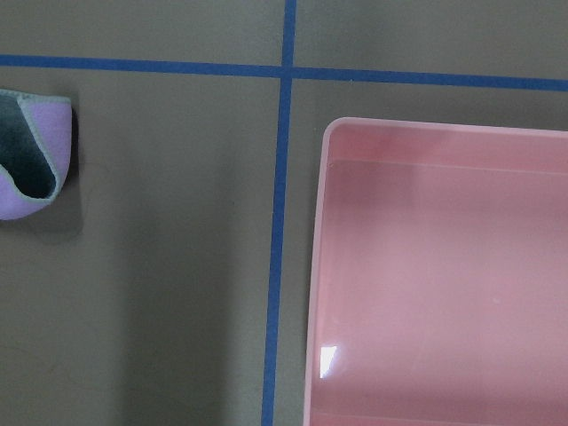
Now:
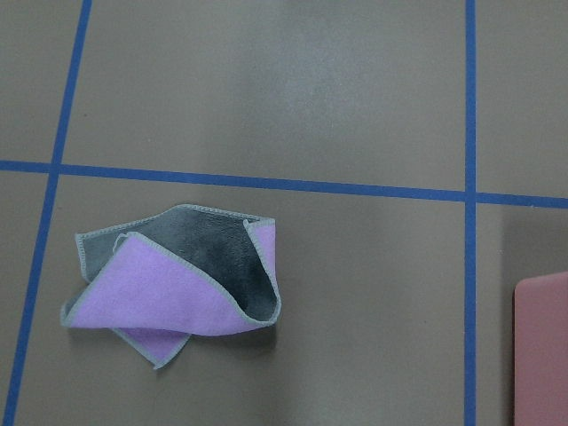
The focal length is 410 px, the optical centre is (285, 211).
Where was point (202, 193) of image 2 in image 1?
[2, 76]
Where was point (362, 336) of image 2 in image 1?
[170, 218]
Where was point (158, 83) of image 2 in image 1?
out of view
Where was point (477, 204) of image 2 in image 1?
[294, 80]
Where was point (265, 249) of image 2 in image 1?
[42, 126]
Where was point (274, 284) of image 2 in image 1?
[51, 161]
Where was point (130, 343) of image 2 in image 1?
out of view
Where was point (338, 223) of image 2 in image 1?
[146, 103]
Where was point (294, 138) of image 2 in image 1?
[99, 12]
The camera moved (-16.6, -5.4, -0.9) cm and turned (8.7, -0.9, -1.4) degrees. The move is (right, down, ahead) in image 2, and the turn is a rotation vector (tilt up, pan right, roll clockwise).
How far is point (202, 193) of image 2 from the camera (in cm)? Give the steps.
In image 1: (2, 76)
Lens distortion: small
Without the rotation = (2, 76) rotated by (-8.7, 0.9, 1.4) degrees = (24, 137)
Shift in x = 24 - 202 = -178 px
Pixels from centre = 24 - 285 = -261 px
Depth = (focal length · move right - pixels from centre · move ahead) / shift = (410 · (-16.6) - (-261) · (-0.9)) / (-178) = (-6806 - 234.9) / (-178) = -7040.9 / (-178) = 39.6 cm
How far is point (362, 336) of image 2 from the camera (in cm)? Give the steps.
In image 1: (170, 218)
Lens distortion: small
Without the rotation = (170, 218) rotated by (-8.7, 0.9, 1.4) degrees = (174, 278)
Shift in x = 174 - 362 = -188 px
Pixels from centre = 174 - 285 = -111 px
Depth = (focal length · move right - pixels from centre · move ahead) / shift = (410 · (-16.6) - (-111) · (-0.9)) / (-188) = (-6806 - 99.9) / (-188) = -6905.9 / (-188) = 36.7 cm
